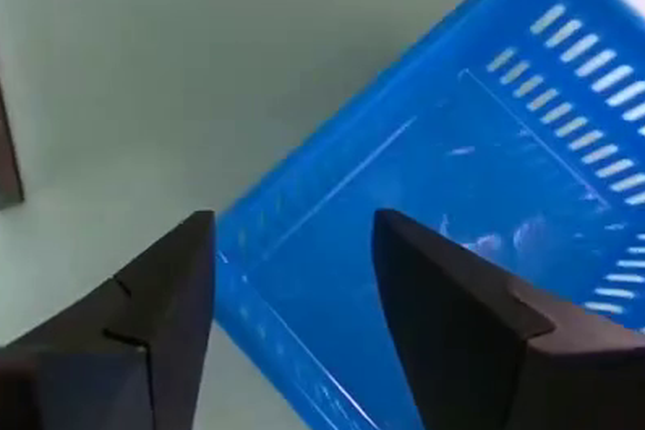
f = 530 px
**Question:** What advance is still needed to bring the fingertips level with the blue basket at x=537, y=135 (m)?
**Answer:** Approximately 0.098 m.

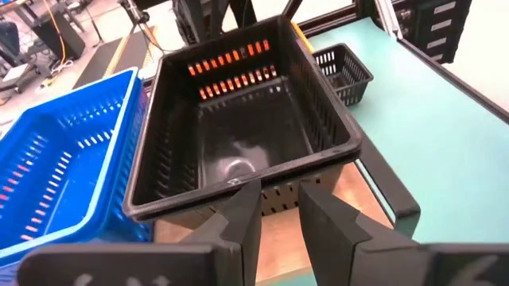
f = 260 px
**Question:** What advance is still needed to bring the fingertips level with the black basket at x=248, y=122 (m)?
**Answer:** Approximately 0.117 m.

